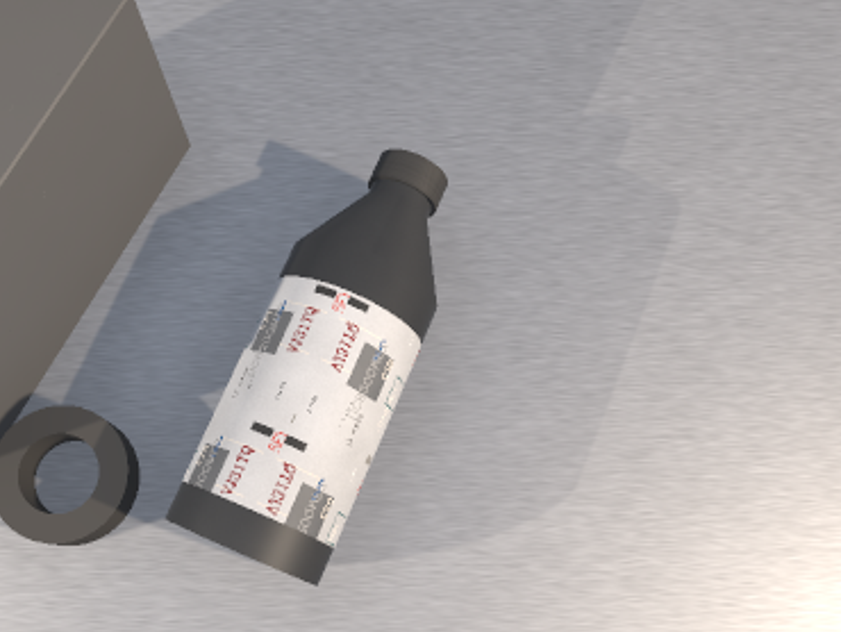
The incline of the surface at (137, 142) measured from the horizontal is 90°.
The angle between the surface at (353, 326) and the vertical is 76°.
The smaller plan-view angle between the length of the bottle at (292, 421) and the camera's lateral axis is 68°.
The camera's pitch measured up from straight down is 18°.
